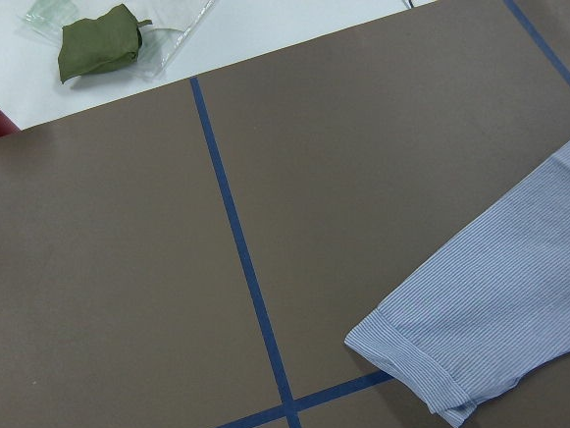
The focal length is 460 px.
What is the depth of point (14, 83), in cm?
70.9
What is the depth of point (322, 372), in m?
0.402
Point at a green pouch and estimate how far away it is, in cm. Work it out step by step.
Position in the image: (99, 41)
Opposite edges: (58, 57), (139, 30)
Size in the image = √((139 - 58)² + (57 - 30)²) = 85 px
Actual size ≈ 13.1 cm
Depth = focal length × actual size / size in the image = 460 × 13.1 / 85 = 70.9 cm
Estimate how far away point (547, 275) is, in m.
0.416
